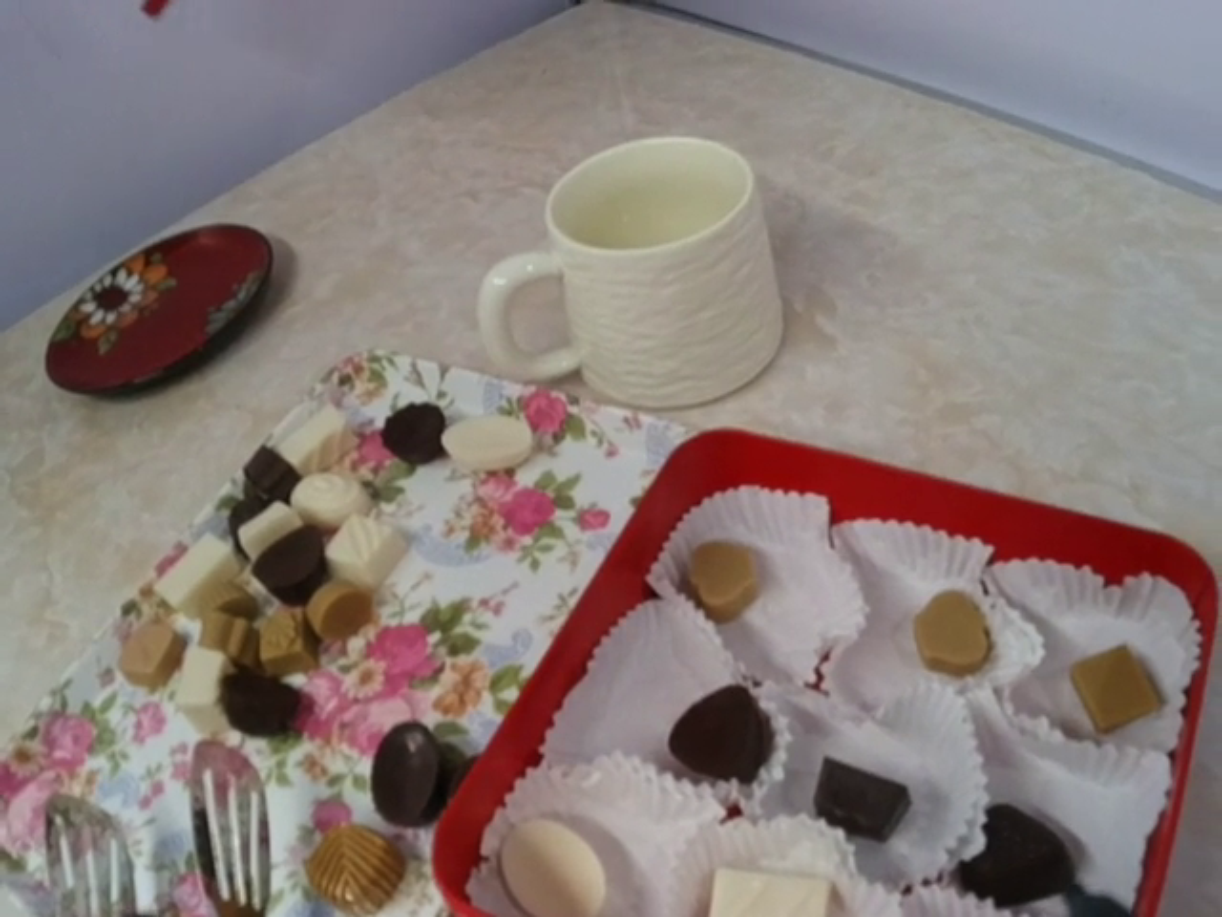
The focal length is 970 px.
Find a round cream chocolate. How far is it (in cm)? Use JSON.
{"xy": [554, 874], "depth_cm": 28.4}
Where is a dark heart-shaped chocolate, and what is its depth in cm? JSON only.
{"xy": [1024, 864], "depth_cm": 25.0}
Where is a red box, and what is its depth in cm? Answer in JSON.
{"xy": [718, 459], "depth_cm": 34.7}
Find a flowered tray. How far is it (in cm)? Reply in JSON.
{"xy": [506, 545], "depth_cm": 39.7}
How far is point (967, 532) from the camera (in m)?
0.32
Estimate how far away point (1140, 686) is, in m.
0.28
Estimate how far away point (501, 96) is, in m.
0.70
